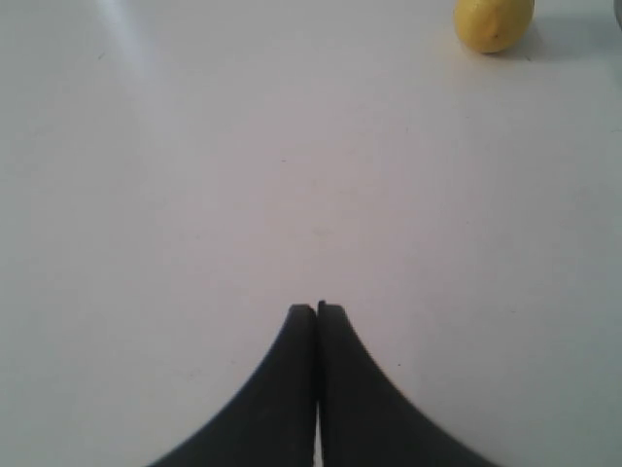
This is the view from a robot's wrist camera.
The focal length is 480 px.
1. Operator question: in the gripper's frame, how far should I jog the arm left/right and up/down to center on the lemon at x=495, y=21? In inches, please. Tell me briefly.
Shift 5.1 inches to the right and 3.1 inches up.
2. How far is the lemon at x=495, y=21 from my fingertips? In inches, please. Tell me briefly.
I'd put it at 11.9 inches.
